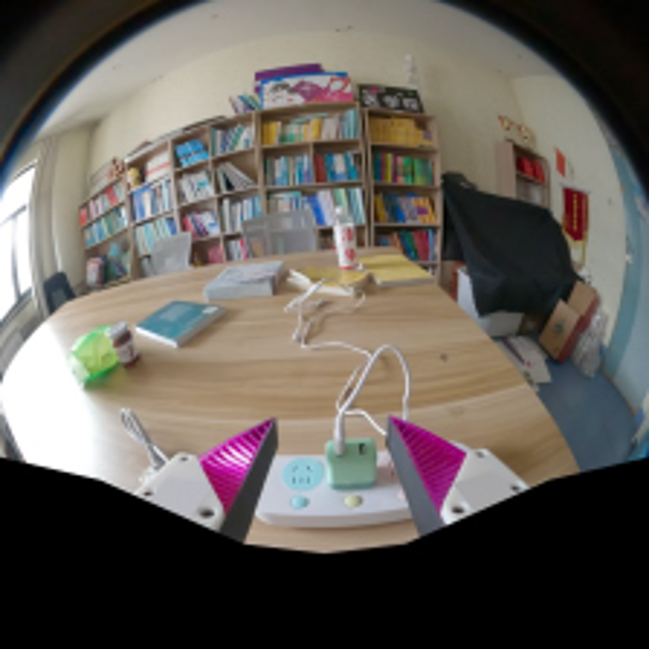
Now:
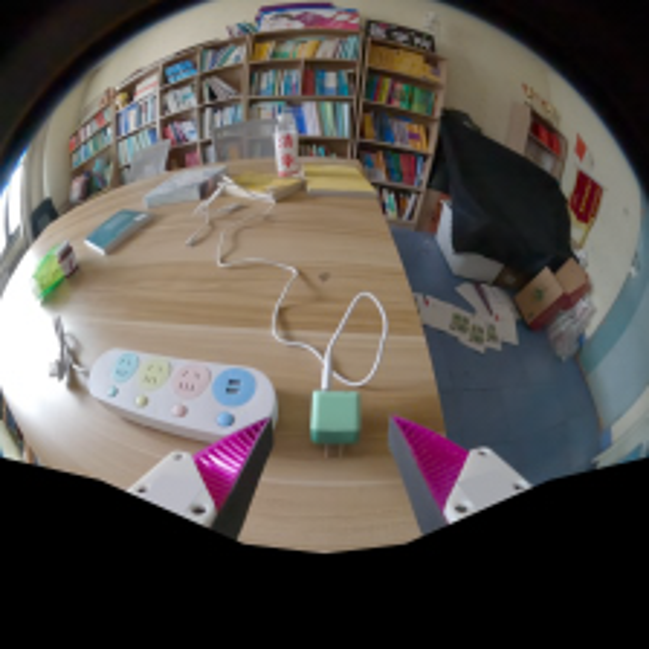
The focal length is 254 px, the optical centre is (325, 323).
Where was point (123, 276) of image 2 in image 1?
[222, 373]
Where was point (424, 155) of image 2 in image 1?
[433, 227]
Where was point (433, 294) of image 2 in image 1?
hidden
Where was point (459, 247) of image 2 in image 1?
[483, 310]
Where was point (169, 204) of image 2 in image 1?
[236, 299]
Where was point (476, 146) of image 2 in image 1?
[477, 205]
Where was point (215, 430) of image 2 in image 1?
hidden
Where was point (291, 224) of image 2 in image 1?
[385, 316]
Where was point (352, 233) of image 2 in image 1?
[438, 317]
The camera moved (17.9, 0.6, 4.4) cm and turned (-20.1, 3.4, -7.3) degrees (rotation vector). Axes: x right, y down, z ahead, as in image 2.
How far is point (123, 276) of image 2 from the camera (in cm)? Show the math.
Match in image 1: (222, 373)
Lens distortion: too large to triangulate
Depth by eye ≈ 35.5 cm
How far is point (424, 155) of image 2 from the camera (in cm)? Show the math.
Match in image 1: (433, 227)
Lens distortion: too large to triangulate
Depth by eye ≈ 153.5 cm
